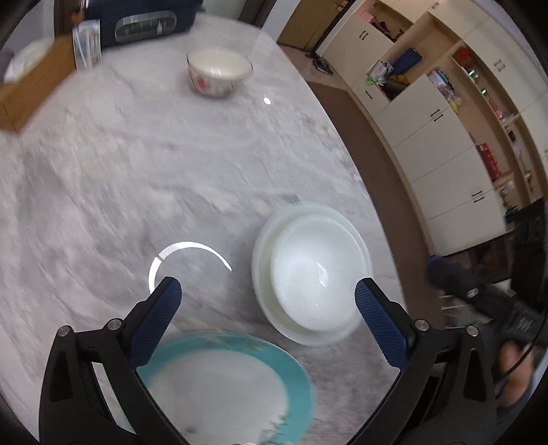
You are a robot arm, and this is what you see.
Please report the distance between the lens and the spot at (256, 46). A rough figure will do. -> 417 mm
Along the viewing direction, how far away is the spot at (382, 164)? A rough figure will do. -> 1920 mm
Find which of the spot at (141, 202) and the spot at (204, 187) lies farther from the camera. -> The spot at (204, 187)
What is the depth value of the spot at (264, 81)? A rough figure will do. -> 362 mm
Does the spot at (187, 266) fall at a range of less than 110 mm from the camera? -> No
